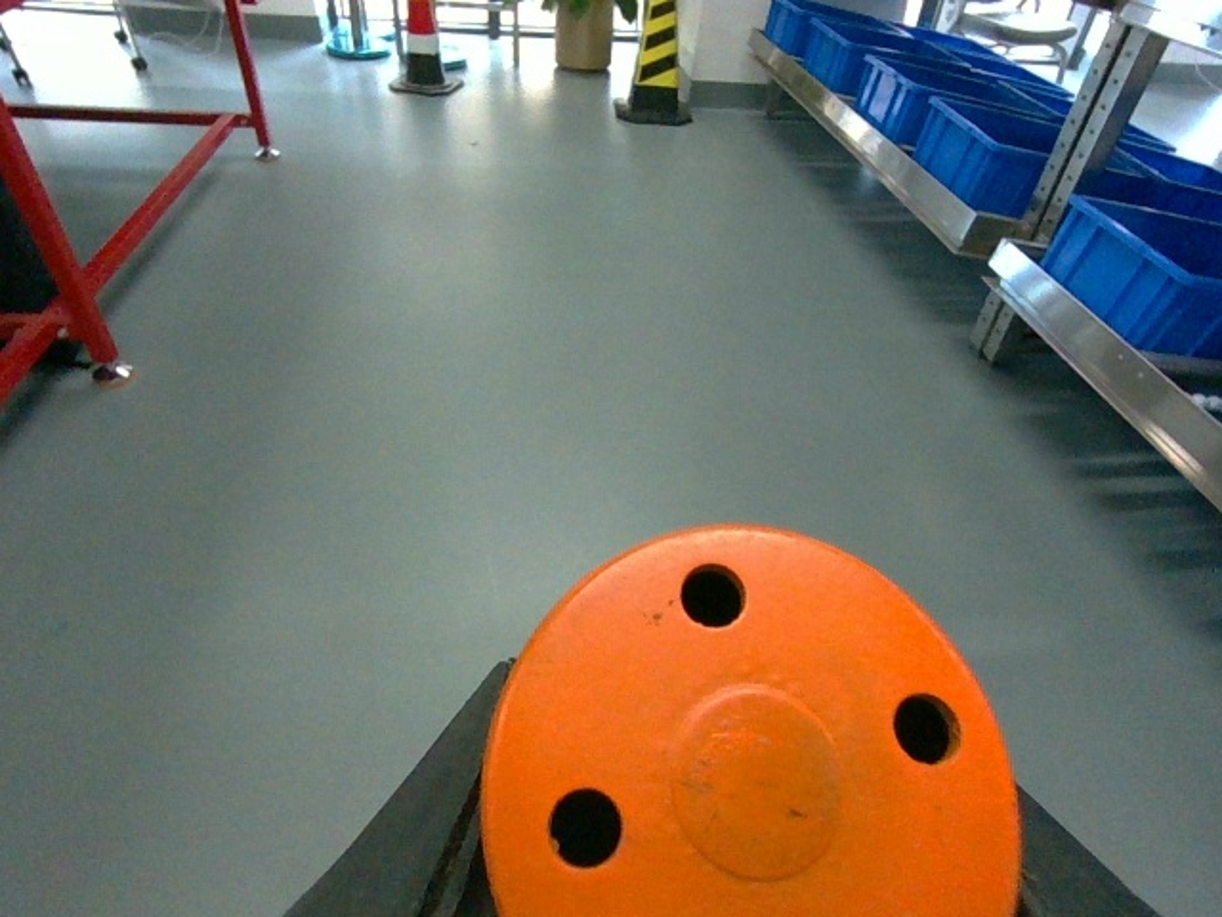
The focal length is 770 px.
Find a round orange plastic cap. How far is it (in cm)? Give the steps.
Position in the image: (739, 730)
Edges: (495, 721), (995, 721)
Size in pixels = 995 − 495 = 500 px
Physical size ≈ 4.5 cm
Distance from the camera = focal length × physical size ÷ size in pixels = 770 × 4.5 ÷ 500 = 6.9 cm
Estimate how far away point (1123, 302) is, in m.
1.447
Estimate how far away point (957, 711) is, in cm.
6.7
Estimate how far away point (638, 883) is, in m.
0.062
